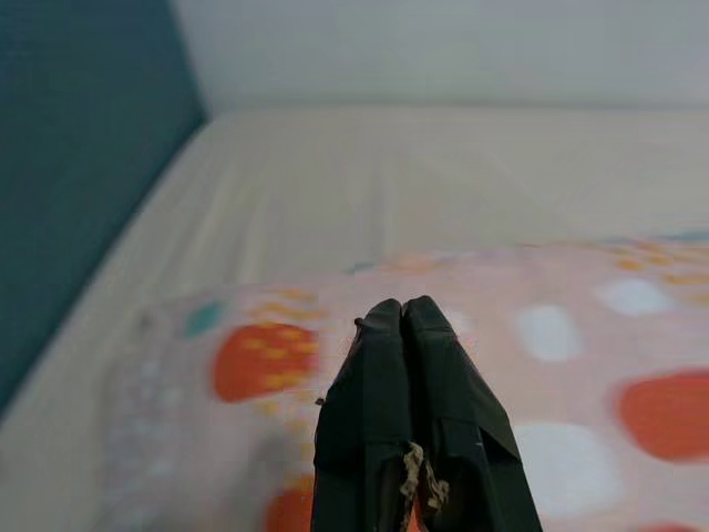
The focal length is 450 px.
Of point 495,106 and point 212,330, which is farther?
point 495,106

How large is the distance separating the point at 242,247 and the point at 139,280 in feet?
0.425

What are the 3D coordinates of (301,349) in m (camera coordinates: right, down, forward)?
(-0.034, 0.054, 0.275)

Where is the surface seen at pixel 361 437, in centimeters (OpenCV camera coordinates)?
(0.1, 2.5, 6.4)

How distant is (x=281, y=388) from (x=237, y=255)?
341mm

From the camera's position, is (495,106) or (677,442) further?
(495,106)

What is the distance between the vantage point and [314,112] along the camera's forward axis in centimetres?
85.0

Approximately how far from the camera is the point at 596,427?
8.94 inches

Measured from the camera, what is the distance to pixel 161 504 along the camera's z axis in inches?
9.54

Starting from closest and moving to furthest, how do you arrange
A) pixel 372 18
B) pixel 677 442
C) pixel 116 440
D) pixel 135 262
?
pixel 677 442, pixel 116 440, pixel 135 262, pixel 372 18

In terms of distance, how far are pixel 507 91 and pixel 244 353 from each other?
774mm

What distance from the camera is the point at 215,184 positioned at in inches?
27.49

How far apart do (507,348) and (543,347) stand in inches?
0.79

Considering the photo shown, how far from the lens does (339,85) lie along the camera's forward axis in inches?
34.06

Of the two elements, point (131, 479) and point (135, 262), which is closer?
point (131, 479)

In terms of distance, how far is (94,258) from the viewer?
61.5 centimetres

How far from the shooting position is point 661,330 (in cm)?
26.2

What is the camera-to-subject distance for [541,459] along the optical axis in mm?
218

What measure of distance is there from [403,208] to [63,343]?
438mm

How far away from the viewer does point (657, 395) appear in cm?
23.6

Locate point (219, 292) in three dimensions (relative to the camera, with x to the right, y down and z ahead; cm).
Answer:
(-10.4, 2.4, 34.3)

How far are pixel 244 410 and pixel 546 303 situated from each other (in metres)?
0.193

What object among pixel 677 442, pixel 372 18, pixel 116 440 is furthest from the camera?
pixel 372 18
